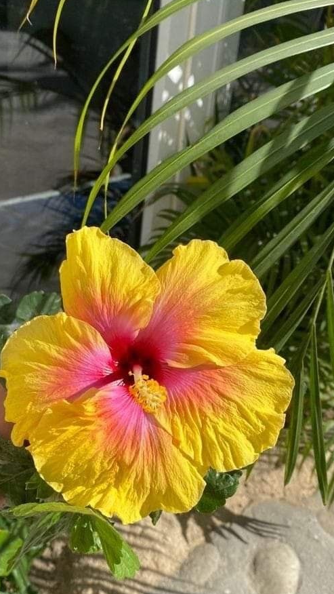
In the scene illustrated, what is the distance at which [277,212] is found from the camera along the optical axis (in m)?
1.51

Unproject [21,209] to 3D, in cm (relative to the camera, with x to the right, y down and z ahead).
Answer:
(-37, -22, 165)

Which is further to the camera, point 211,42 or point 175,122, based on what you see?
point 175,122

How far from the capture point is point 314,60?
1542mm

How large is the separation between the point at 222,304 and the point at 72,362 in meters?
0.12

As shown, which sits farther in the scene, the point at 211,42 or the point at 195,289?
the point at 211,42

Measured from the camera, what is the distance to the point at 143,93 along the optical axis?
623 mm

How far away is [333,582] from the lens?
58.5 inches

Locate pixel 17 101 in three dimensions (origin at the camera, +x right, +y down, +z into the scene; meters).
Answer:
(-0.33, -0.43, 1.47)

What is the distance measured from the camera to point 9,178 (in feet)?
5.15

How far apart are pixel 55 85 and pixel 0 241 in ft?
1.34

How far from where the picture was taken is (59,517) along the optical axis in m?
0.54

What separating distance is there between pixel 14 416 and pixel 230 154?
147cm

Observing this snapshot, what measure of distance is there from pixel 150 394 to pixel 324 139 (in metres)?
1.02

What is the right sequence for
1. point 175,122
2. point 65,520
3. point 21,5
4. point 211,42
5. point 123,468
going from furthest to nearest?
point 175,122
point 21,5
point 211,42
point 65,520
point 123,468

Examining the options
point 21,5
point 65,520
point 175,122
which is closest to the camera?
point 65,520

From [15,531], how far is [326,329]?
33.8 inches

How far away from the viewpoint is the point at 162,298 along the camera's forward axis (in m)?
0.50

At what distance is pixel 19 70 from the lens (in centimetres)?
143

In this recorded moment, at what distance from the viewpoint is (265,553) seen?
1.54m

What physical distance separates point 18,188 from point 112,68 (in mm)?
369

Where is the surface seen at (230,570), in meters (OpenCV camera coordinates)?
(0.15, 0.65, 1.50)

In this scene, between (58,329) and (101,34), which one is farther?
(101,34)
